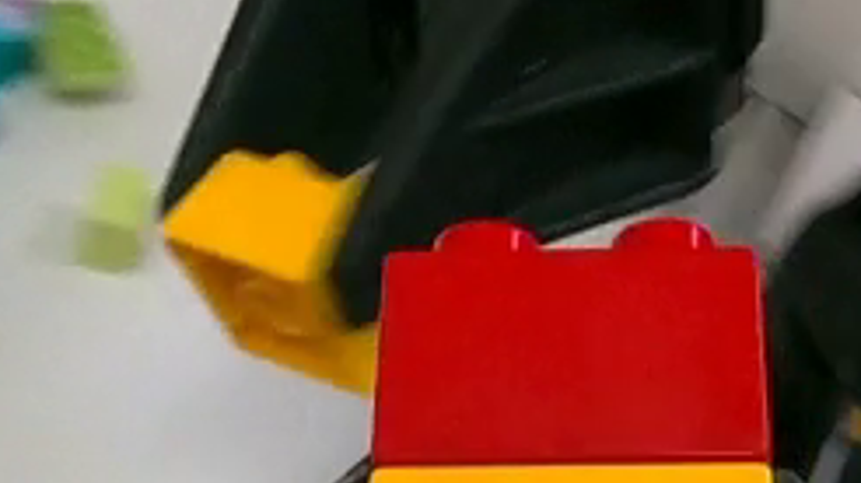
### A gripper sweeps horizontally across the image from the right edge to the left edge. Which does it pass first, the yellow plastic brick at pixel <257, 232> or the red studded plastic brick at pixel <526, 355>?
the red studded plastic brick

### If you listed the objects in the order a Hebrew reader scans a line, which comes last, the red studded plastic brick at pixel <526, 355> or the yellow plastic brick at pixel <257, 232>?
the yellow plastic brick

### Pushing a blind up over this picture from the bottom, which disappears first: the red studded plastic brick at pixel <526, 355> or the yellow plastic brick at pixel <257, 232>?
the red studded plastic brick

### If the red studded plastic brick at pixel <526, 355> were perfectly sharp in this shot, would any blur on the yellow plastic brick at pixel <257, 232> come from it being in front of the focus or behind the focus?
behind the focus

